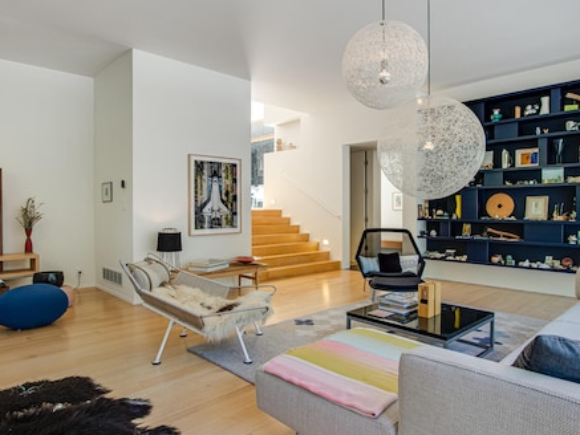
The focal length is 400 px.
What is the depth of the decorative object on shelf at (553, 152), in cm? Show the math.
Opposite edges: (555, 138), (555, 164)
Actual size ~ 35.3 cm
Size in the image = 164 - 138 = 26 px
Depth = focal length * actual size / size in the image = 400 * 35.3 / 26 = 543.1 cm
